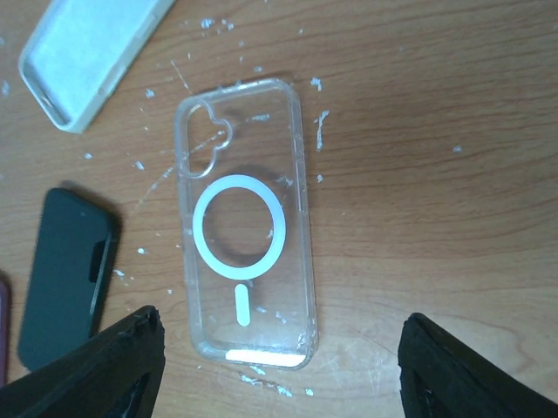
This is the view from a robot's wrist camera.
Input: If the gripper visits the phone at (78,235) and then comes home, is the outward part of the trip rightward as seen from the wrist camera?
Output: no
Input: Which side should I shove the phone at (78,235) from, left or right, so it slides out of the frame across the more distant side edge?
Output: left
